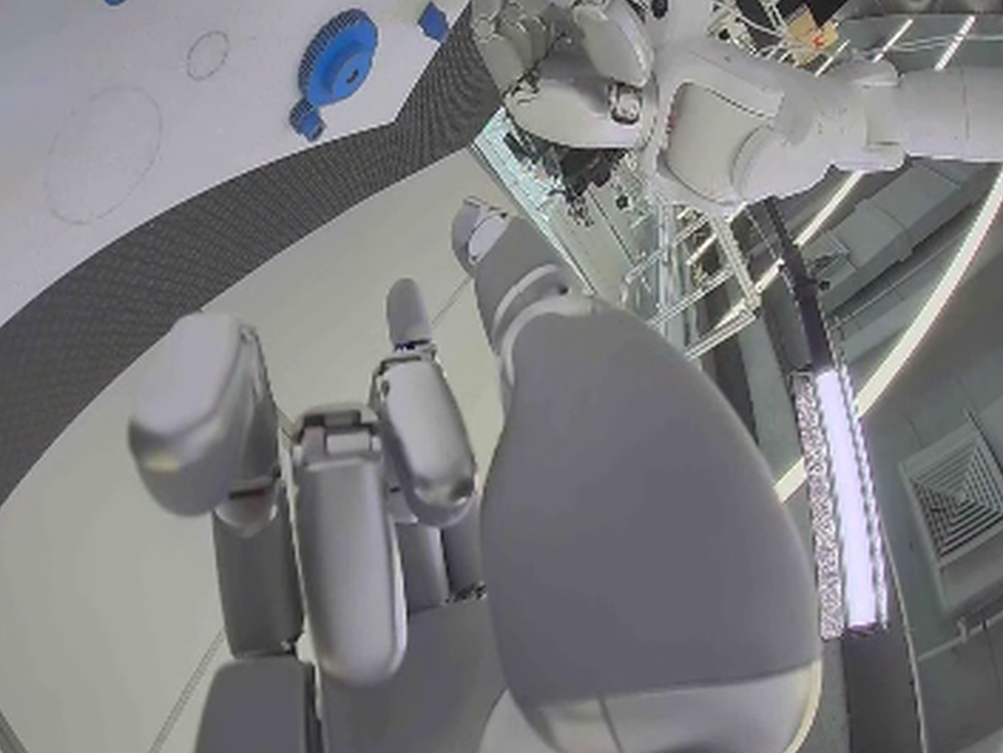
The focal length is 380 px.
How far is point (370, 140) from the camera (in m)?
0.395
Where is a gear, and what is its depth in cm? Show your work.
Position in the image: (345, 55)
Edge pixels: (315, 105), (362, 11)
Apparent size = sqrt((362 - 315)^2 + (105 - 11)^2) = 105 px
True size ≈ 6.1 cm
Distance = focal length * true size / apparent size = 380 * 6.1 / 105 = 22.1 cm
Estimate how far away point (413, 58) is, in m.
0.318
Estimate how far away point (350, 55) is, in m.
0.210
